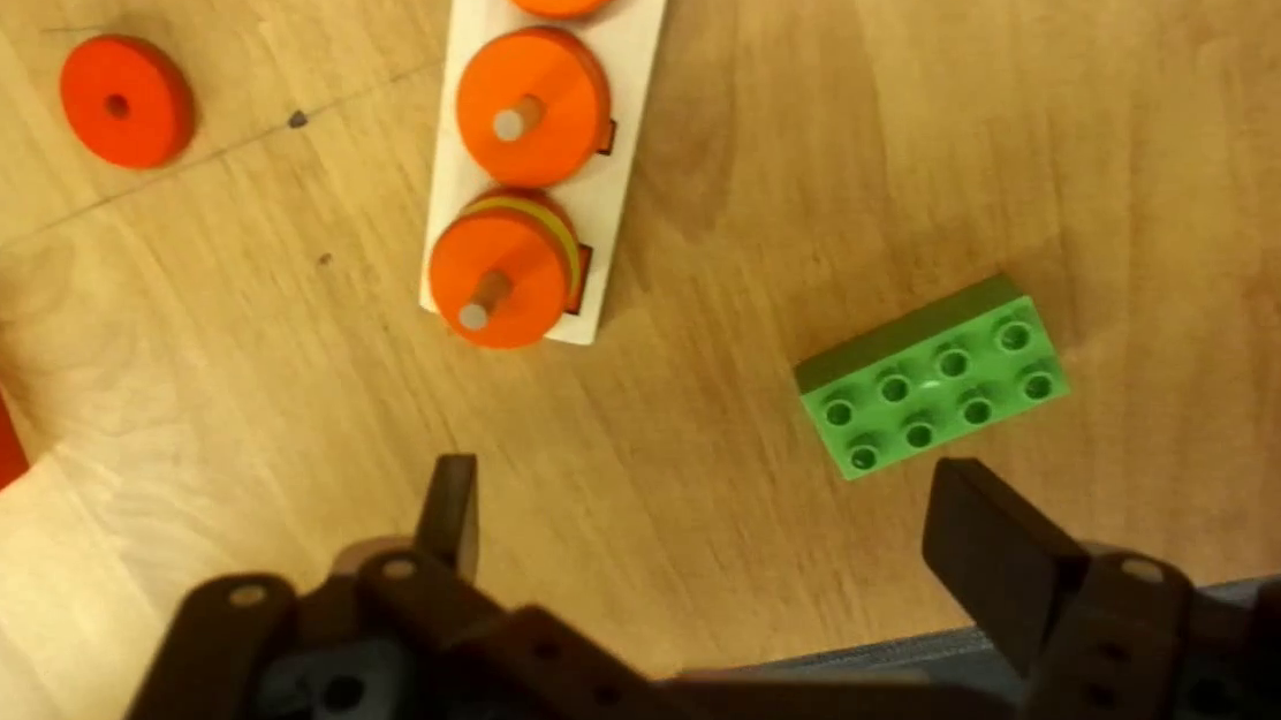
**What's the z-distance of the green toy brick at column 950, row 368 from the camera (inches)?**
Around 9.0 inches.

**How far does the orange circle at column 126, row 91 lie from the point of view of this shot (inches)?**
Approximately 9.5 inches.

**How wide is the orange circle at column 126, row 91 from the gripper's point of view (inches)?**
1.5 inches, roughly.

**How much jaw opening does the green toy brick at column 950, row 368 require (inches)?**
That'd be about 1.4 inches.

